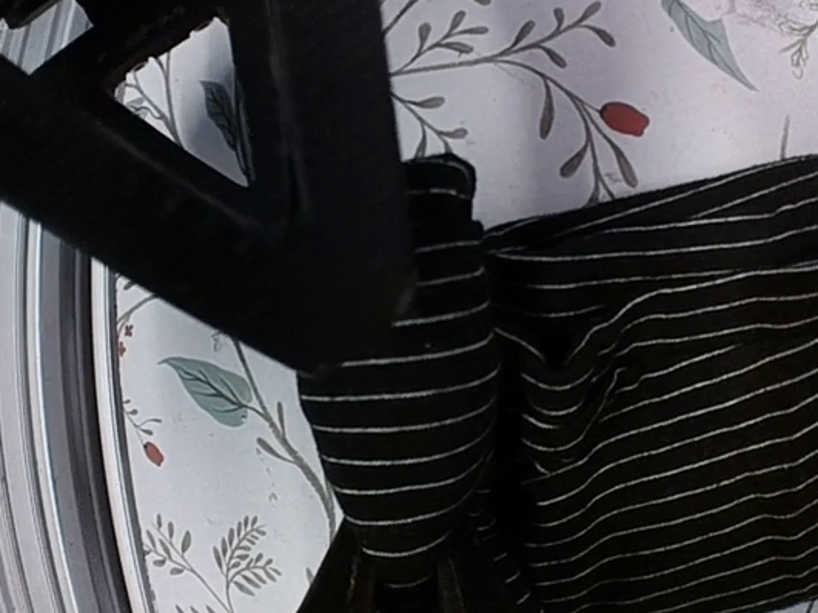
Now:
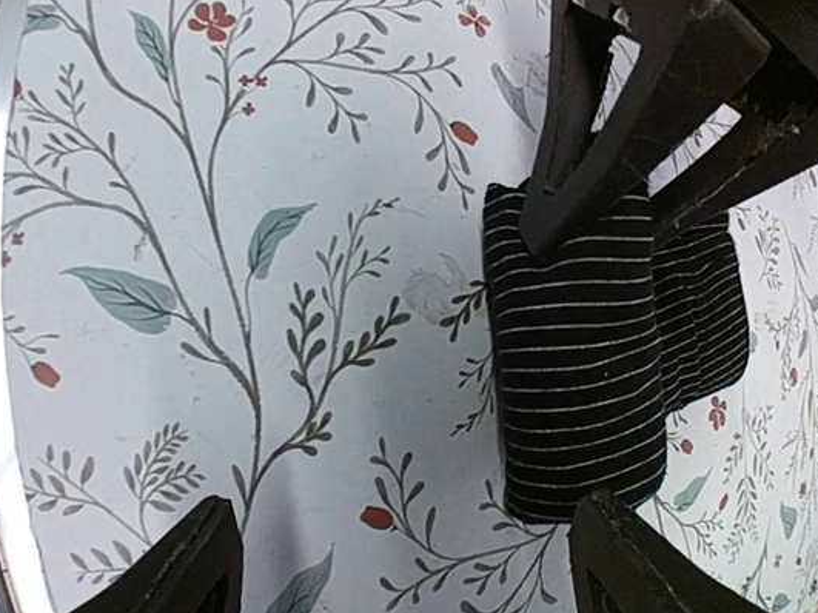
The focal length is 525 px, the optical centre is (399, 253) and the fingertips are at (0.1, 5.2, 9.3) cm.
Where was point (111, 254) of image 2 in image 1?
[196, 345]
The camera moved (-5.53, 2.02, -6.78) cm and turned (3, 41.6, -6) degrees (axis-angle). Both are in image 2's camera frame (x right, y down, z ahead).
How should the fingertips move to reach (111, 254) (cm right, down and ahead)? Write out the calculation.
Same point in image 1: (196, 345)
Lens distortion: large, but it mostly cancels out here
With the camera's turn undone = (196, 345) rotated by (-3, -41.6, 6) degrees = (-664, 409)
Disparity in x = -664 − 111 = -775 px
Pixels from centre = -664 − 399 = -1063 px
Depth = (focal length × move right − pixels from centre × move ahead) ÷ disparity = (525 × (-5.53) − (-1063) × (-6.78)) ÷ (-775) = (-2903.25 − 7207.14) ÷ (-775) = -10110.39 ÷ (-775) = 13.0 cm
Right of the camera ≈ -7.9 cm
Down from the camera ≈ 0.0 cm
From the fingertips = (right, down, depth) − fingertips = (-7.9, 0.0, 13.0) − (0.1, 5.2, 9.3) = (-8.0, -5.2, 3.7) cm
Between the fingers? no
